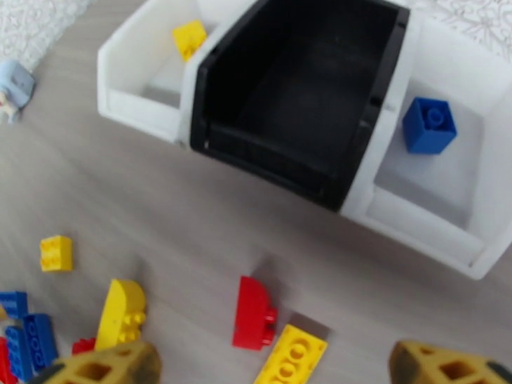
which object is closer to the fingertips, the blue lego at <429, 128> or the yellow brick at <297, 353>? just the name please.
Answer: yellow brick
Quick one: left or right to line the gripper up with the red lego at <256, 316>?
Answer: left
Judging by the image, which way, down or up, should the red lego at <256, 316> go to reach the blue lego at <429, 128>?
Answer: up
